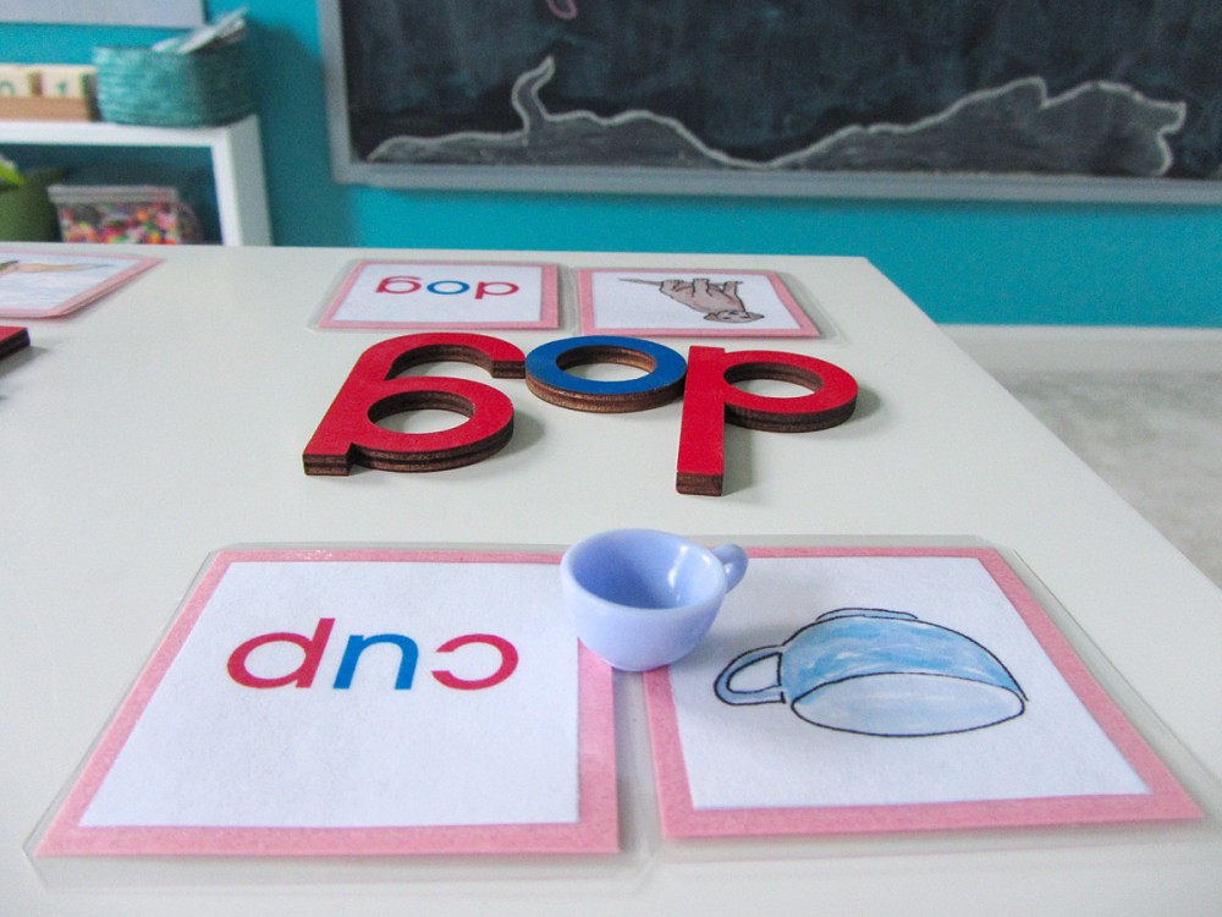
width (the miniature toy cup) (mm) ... 26
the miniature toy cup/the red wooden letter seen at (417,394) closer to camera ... miniature toy cup
